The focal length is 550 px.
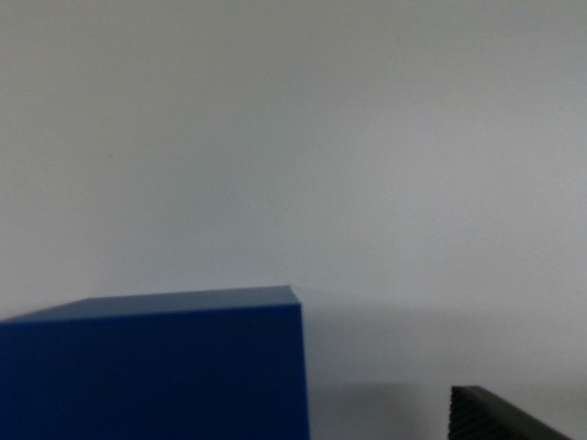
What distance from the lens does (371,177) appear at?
5.16 inches

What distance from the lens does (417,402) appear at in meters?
0.134

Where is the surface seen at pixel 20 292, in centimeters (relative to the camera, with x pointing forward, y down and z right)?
(14.0, 1.9, -7.0)

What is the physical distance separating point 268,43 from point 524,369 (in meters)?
0.097

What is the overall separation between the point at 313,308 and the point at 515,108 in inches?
2.58

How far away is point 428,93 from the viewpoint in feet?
0.424

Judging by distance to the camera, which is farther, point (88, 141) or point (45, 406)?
point (88, 141)

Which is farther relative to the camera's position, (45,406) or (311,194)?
(311,194)

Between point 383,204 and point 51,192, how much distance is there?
82 mm

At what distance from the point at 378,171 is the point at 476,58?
0.110ft

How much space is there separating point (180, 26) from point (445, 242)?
0.081 metres

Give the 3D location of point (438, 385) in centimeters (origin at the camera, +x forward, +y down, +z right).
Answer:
(13.3, 3.9, 3.4)

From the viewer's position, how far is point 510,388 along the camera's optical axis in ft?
0.431

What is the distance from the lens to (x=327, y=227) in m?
0.133

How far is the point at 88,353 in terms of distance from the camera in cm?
9.1

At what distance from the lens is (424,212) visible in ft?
0.428

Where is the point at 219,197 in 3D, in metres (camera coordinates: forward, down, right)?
(0.134, -0.006, -0.018)

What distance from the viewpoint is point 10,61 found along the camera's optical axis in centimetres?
13.6

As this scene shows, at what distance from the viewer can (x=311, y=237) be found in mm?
133

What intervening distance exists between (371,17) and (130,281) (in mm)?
86
